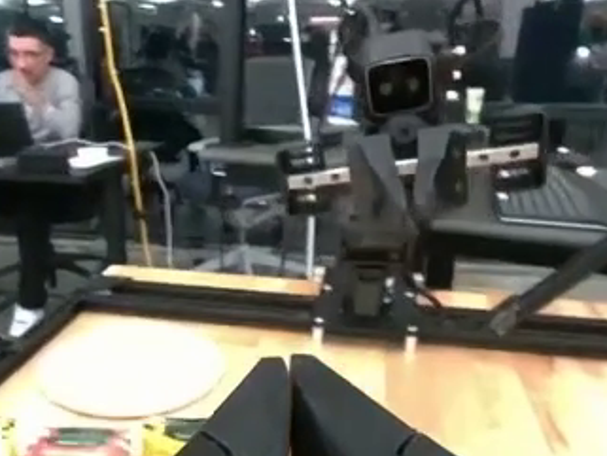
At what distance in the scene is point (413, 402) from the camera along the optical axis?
60.1 centimetres

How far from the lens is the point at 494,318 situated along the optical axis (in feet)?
2.37

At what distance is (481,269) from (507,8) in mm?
3052

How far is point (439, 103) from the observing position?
452 mm

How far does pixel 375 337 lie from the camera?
0.73m

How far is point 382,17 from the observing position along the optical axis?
0.48m

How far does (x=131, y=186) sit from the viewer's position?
2256 mm

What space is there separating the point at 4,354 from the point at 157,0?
10.393 ft

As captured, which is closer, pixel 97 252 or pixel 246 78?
pixel 246 78

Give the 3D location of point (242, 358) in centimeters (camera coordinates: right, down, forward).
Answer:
(-6.8, 14.5, 66.9)

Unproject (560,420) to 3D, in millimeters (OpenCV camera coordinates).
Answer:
(236, 179, 581)

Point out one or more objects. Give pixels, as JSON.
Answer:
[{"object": "person", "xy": [27, 93]}]

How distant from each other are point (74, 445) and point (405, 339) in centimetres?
42.4

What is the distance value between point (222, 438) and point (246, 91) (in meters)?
1.12

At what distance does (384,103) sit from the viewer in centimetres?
45.0

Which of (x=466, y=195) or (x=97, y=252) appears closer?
(x=466, y=195)

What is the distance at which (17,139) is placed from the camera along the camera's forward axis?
6.990 feet

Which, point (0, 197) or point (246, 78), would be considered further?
point (0, 197)
